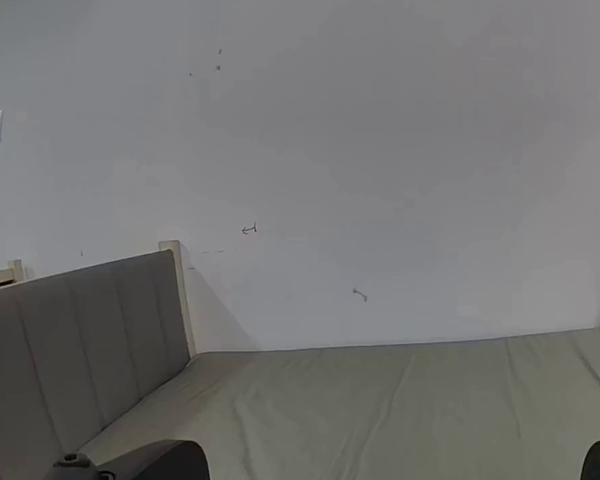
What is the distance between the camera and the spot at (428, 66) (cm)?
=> About 104.7 centimetres.
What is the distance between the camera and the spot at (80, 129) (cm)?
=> About 134.9 centimetres.
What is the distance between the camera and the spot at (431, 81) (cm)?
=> About 105.0 centimetres.
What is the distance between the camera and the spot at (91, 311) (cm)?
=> About 80.9 centimetres.
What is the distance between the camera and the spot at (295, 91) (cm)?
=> About 114.6 centimetres.
